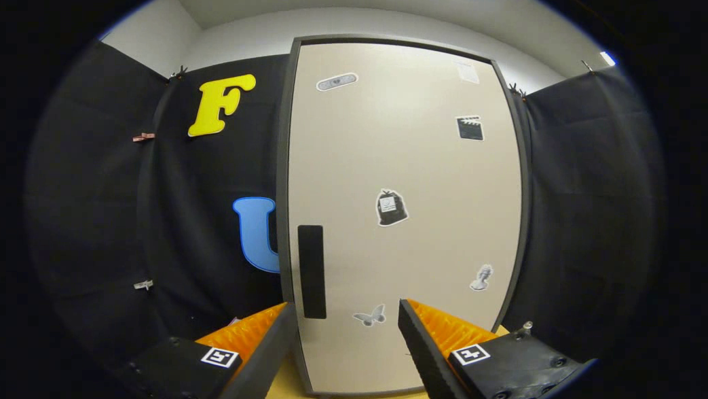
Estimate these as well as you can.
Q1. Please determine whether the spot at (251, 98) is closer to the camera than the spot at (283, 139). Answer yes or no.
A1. no

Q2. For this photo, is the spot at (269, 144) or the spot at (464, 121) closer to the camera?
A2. the spot at (464, 121)

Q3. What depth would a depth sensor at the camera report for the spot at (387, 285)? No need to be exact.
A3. 29 cm

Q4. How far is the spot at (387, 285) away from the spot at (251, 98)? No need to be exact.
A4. 82 cm

